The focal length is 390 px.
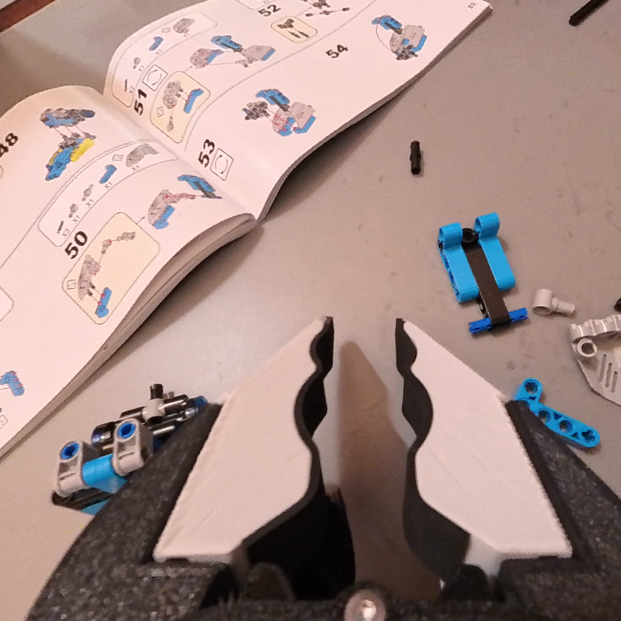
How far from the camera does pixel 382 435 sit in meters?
0.146

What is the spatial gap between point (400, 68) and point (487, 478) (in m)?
0.222

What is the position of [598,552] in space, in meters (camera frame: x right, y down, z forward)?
(0.046, 0.039, 0.052)

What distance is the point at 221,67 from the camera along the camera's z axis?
22.8cm

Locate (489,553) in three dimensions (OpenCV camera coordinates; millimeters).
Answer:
(29, 39, 55)

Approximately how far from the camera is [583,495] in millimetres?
61

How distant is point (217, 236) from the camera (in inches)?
7.40

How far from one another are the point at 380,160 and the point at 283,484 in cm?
17.2

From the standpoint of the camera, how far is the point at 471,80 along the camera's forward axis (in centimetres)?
21.3

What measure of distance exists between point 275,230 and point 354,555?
0.144 metres

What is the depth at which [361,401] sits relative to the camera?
153mm

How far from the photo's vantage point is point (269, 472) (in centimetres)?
7.5

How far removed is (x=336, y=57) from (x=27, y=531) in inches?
10.28

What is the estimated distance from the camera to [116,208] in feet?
0.633

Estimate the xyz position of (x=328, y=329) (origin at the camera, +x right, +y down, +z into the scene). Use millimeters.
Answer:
(7, 7, 127)

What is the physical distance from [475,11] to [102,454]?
280 millimetres

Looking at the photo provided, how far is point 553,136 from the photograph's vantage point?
0.616ft
